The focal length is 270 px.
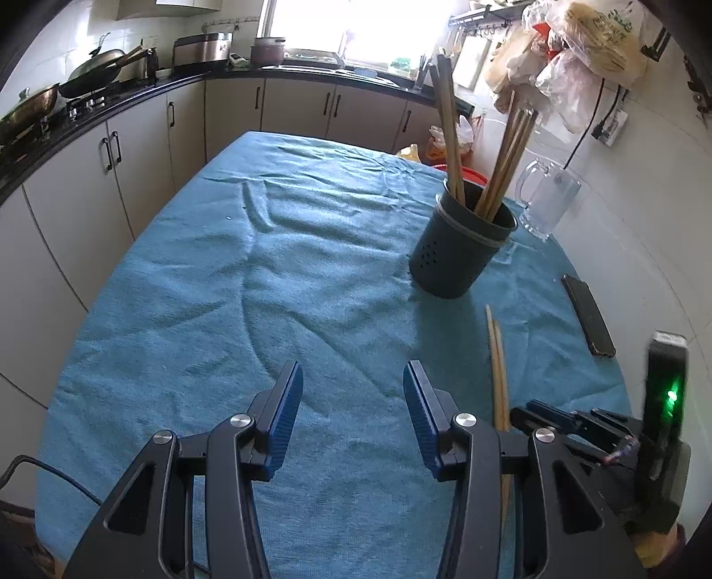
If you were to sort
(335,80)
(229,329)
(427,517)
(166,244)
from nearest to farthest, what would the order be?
(427,517), (229,329), (166,244), (335,80)

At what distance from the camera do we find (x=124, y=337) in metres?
0.163

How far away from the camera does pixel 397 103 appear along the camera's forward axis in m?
1.123

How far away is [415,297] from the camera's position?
26.8cm

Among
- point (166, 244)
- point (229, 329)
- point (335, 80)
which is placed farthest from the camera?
point (335, 80)

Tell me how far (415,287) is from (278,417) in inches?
8.68

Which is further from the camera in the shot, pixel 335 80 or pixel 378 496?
pixel 335 80

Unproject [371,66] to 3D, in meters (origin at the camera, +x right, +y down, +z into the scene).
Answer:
(0.119, -1.582, 1.384)

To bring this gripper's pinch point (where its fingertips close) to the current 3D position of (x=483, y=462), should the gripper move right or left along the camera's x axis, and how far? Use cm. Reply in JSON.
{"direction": "right", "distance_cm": 3.5}

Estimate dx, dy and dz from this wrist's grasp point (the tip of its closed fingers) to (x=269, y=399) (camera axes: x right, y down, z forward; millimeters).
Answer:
(-30, 2, -41)

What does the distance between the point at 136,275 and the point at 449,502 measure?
329 millimetres

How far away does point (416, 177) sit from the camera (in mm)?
463

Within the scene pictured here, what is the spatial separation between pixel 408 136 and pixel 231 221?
1323mm

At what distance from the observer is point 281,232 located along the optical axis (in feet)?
0.928

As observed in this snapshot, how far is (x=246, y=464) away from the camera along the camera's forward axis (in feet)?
0.208

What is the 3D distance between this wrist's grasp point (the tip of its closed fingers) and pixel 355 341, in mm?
90

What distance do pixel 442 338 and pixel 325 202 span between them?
0.722 feet

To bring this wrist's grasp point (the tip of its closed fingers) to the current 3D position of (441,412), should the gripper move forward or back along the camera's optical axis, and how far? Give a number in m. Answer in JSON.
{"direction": "back", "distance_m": 0.047}

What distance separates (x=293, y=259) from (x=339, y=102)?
1.285 meters

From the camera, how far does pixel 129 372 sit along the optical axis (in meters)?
0.148

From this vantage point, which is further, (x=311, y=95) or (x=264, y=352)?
(x=311, y=95)

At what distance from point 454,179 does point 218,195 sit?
0.910 ft

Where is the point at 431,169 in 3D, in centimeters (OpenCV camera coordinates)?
(16.4, -26.9, 51.8)

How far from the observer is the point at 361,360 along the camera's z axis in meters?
0.210

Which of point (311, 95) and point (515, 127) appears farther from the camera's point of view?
point (311, 95)

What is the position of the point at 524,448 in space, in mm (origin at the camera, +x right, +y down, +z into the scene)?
(55, 49, 65)

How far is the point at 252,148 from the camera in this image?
410mm
